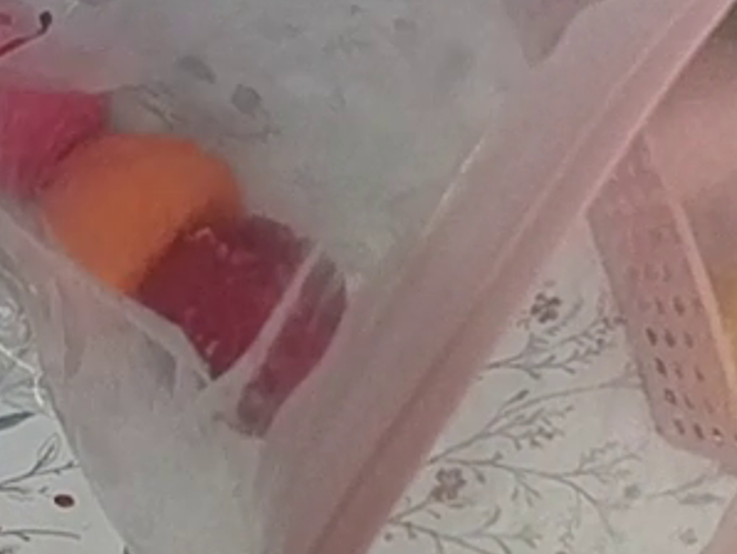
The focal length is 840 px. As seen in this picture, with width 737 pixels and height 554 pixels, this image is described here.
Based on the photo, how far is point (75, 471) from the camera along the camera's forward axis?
32.4cm

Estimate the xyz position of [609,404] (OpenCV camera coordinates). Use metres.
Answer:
(0.109, 0.059, 0.372)

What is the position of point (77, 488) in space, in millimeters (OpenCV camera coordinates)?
(-116, 89, 324)

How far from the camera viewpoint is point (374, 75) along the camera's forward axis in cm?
34.8

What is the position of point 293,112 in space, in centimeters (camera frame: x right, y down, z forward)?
(-3.1, -6.7, 34.0)

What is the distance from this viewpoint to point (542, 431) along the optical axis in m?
0.37

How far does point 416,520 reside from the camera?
35.6 centimetres

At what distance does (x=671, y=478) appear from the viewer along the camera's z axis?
1.238 ft

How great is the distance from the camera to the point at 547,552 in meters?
0.37

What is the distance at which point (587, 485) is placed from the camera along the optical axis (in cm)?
37.2

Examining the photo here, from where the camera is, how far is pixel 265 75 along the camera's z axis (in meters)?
0.34

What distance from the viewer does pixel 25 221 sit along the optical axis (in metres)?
0.29
